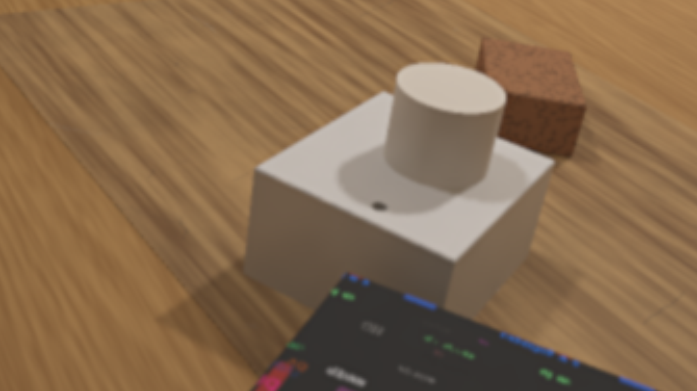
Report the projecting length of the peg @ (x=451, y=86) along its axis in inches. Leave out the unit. 1.0
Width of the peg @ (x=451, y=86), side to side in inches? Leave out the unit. 1.2
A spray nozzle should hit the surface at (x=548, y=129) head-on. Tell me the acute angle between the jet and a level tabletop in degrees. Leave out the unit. 0
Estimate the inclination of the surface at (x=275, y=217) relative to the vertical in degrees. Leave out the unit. 0
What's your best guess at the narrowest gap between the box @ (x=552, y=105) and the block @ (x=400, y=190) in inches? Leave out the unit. 2.3
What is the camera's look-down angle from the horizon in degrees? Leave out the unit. 32
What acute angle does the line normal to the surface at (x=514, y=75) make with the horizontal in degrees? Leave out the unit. 90
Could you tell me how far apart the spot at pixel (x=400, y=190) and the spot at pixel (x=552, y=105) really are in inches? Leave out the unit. 4.8
